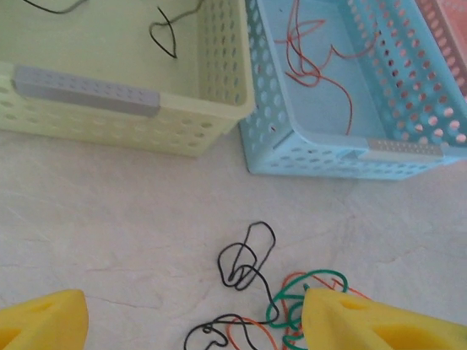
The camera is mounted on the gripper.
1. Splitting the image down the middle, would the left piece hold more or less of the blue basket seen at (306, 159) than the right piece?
less
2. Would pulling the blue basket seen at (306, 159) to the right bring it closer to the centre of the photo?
no
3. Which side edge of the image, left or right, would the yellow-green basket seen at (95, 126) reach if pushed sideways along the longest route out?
right
